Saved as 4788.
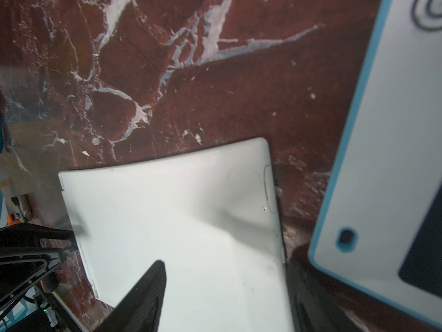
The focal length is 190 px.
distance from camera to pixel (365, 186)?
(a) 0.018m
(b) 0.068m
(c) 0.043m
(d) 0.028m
(b)
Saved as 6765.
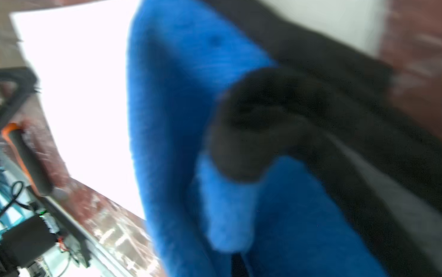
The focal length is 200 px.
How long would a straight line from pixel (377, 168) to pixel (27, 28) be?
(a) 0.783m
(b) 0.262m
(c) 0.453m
(b)
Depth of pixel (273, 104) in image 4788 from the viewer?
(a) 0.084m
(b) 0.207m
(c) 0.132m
(a)
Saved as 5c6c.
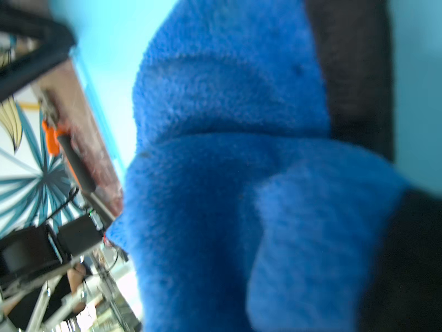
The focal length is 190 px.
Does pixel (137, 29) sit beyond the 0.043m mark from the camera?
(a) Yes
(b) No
(a)
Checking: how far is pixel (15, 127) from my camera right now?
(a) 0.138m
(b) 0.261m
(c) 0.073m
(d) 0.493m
(d)
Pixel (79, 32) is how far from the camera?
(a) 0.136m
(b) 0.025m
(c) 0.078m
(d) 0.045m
(a)
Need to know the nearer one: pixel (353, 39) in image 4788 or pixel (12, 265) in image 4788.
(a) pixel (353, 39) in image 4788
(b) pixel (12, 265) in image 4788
(a)
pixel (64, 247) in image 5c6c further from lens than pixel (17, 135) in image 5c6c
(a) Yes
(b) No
(b)
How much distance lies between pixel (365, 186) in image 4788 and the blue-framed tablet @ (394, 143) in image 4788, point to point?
0.016m.
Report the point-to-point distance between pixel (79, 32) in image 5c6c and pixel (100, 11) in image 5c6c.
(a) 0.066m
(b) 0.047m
(b)
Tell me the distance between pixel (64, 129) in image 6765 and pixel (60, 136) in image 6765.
0.021m.
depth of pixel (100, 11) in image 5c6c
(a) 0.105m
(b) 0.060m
(a)
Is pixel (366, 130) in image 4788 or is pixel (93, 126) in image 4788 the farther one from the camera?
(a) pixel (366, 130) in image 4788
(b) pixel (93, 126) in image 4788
(b)
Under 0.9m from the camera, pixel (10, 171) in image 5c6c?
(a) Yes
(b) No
(a)
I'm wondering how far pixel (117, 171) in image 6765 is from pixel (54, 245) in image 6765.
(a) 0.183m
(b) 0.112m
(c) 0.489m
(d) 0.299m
(d)
